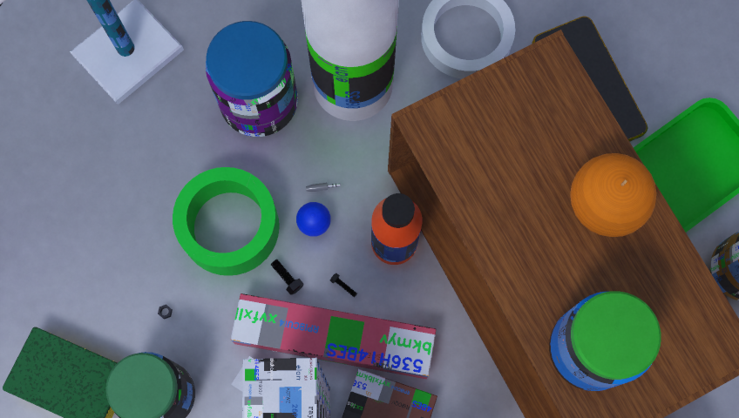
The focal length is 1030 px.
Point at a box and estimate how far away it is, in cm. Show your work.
Pixel: (334, 336)
Opposite edges: (235, 318), (431, 354)
Apparent size = √((431 - 235)² + (354 - 318)²) = 199 px
Physical size ≈ 19.9 cm
Distance from the camera = focal length × physical size / apparent size = 1030 × 19.9 / 199 = 103.0 cm
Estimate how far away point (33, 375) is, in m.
1.02
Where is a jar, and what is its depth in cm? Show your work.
Pixel: (252, 78)
Opposite edges: (213, 94), (291, 63)
Apparent size = √((291 - 213)² + (94 - 63)²) = 84 px
Physical size ≈ 8.3 cm
Distance from the camera = focal length × physical size / apparent size = 1030 × 8.3 / 84 = 101.8 cm
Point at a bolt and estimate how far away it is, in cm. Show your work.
Pixel: (288, 278)
Opposite edges: (271, 263), (298, 290)
Apparent size = √((298 - 271)² + (290 - 263)²) = 38 px
Physical size ≈ 4.1 cm
Distance from the camera = focal length × physical size / apparent size = 1030 × 4.1 / 38 = 111.1 cm
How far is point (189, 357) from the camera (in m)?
1.05
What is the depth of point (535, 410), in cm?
103.8
